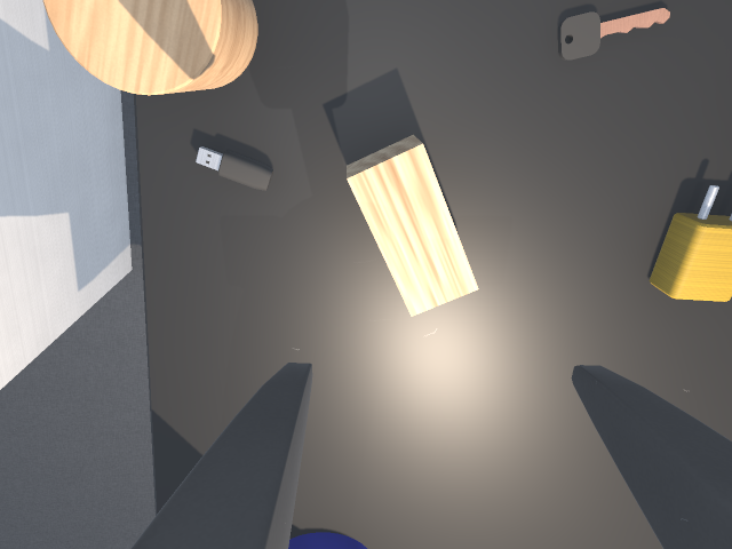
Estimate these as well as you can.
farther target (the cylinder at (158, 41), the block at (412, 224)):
the block
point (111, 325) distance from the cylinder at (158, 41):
96.2 cm
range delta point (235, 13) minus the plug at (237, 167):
-5.9 cm
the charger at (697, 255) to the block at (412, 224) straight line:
16.0 cm
